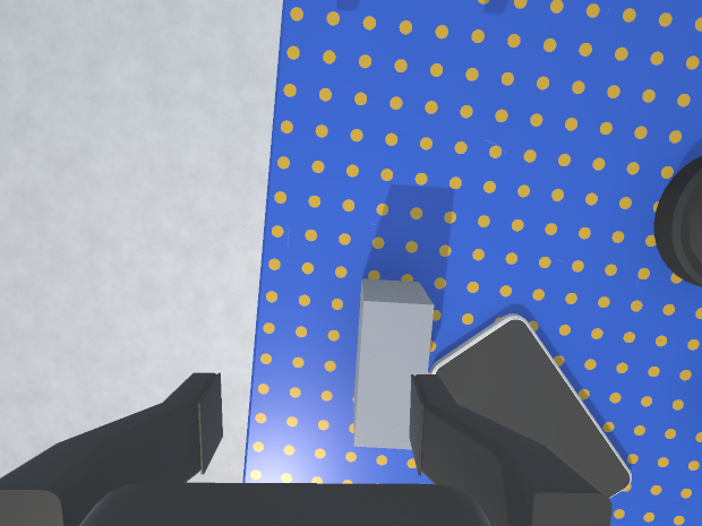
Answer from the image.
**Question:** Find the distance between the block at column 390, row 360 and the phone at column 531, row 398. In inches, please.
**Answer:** about 4.7 inches

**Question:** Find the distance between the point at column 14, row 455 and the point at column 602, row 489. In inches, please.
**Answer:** about 64.1 inches

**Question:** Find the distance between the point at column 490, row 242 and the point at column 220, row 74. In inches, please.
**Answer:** about 42.7 inches

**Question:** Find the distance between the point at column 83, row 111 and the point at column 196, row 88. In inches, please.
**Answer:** about 11.9 inches

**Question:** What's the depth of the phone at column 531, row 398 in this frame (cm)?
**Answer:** about 30.8 centimetres

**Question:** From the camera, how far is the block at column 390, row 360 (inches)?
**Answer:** about 9.9 inches

